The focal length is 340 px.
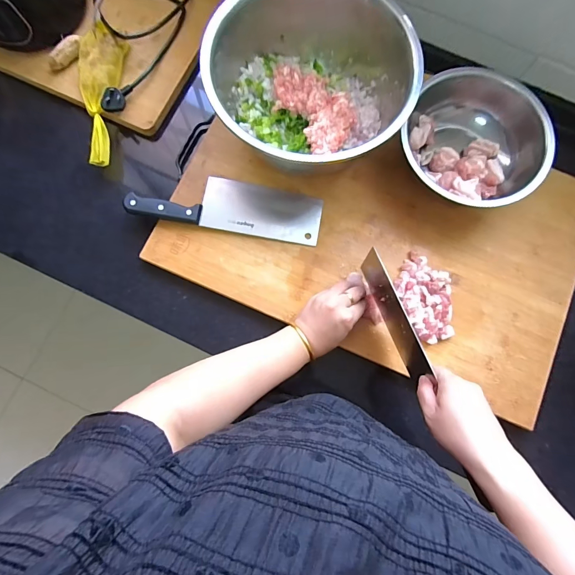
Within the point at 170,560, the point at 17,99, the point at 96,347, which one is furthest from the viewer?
the point at 96,347

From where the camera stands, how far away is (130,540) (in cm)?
15.6

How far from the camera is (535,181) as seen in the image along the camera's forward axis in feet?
1.492

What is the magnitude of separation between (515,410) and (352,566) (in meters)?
0.415

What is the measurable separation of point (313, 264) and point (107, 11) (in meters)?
0.545

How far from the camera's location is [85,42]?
1.735 ft

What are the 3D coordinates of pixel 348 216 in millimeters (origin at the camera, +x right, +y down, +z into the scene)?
(91, -107, 503)

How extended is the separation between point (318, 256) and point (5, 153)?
20.77 inches

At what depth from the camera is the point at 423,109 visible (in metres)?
0.505

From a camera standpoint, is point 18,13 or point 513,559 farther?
point 18,13

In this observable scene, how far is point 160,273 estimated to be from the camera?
0.502m

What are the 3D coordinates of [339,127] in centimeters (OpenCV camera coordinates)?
(7.3, -22.6, 47.4)

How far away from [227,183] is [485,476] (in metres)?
0.465

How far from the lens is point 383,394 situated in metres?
0.574

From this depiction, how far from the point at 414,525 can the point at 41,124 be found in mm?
708

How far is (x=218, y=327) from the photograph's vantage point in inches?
19.17

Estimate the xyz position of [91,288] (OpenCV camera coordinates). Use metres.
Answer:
(-0.296, 0.002, 0.505)

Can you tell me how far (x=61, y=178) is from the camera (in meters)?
0.531

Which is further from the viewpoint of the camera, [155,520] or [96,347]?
[96,347]

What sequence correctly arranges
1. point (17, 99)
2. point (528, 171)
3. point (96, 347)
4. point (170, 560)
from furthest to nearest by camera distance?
point (96, 347)
point (17, 99)
point (528, 171)
point (170, 560)

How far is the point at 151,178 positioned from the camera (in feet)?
1.865

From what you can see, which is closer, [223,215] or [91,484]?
[91,484]

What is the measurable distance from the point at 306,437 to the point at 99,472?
0.427ft
